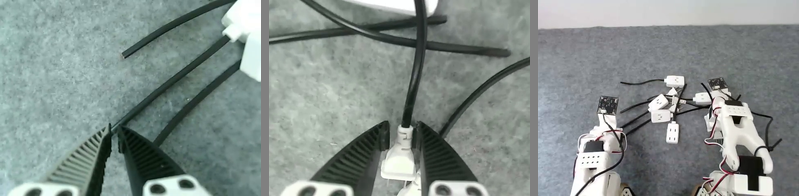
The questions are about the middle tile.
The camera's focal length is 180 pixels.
Prompt: Find the depth of the white two-prong plug near (399, 160). Use centimeters. Answer in JSON.
Response: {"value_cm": 11.9}

Prompt: the depth at point (445, 151), in centimeters? Answer in JSON.
Response: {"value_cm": 9.8}

Prompt: More than 4.8 centimeters between the camera and point (372, 152)? Answer in JSON.
Response: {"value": true}

